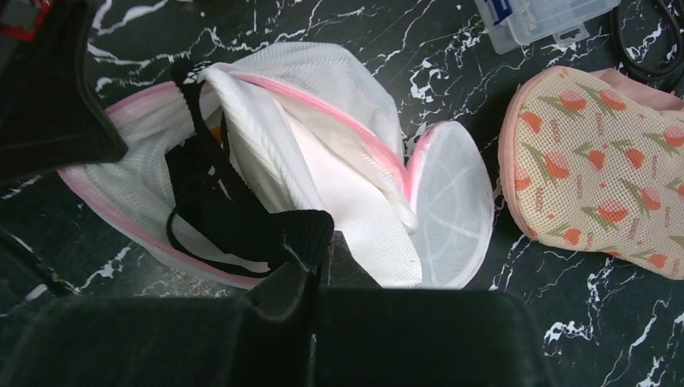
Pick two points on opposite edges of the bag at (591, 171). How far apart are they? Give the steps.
Real size ~ 17.3 cm
Endpoints: (591, 74), (591, 251)
Apparent size = 251 - 74 = 177 px
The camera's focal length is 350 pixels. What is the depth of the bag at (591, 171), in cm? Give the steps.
Depth = focal length * real size / apparent size = 350 * 17.3 / 177 = 34.2 cm
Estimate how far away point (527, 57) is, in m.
0.368
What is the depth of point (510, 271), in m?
0.350
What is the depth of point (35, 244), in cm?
24.2
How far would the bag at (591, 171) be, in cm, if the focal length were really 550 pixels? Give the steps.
Depth = focal length * real size / apparent size = 550 * 17.3 / 177 = 53.8 cm
